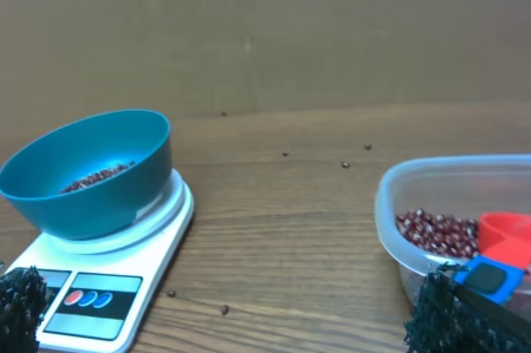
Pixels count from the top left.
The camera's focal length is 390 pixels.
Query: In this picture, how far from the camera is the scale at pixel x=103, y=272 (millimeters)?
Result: approx. 334 millimeters
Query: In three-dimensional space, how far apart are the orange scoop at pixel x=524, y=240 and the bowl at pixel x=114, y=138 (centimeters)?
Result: approx. 39.0 centimeters
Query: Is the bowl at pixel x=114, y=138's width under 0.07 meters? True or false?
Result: false
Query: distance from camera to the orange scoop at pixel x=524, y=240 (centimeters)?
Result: approx. 22.2 centimeters
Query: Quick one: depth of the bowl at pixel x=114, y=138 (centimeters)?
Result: approx. 44.9 centimeters
